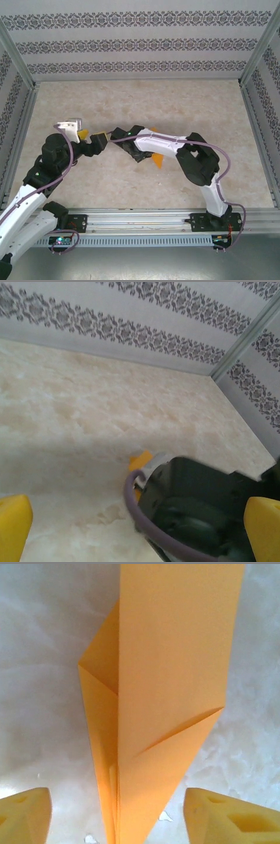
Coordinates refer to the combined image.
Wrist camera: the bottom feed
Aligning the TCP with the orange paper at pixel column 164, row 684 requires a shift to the right.
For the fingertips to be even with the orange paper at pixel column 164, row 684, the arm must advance 49 mm.
